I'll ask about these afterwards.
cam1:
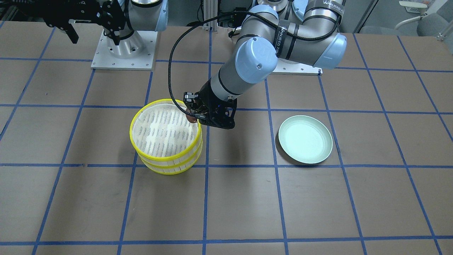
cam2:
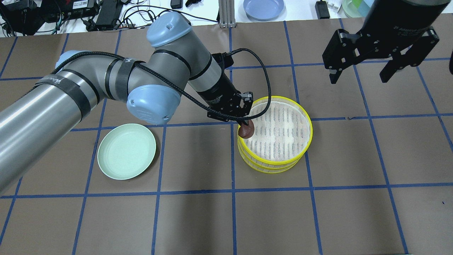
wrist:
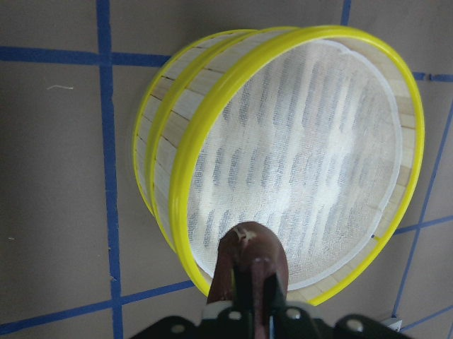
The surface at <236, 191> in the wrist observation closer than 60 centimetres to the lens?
yes
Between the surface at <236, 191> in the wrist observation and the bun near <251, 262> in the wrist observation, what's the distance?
approximately 11.7 centimetres
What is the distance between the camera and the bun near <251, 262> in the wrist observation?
approximately 13.7 centimetres
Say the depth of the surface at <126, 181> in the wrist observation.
approximately 30.1 centimetres
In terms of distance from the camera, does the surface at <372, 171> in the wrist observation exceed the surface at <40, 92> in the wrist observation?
yes
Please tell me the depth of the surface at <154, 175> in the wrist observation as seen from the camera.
approximately 22.8 centimetres
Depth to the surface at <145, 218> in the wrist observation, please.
approximately 32.1 centimetres
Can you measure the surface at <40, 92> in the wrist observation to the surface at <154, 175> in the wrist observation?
approximately 11.3 centimetres
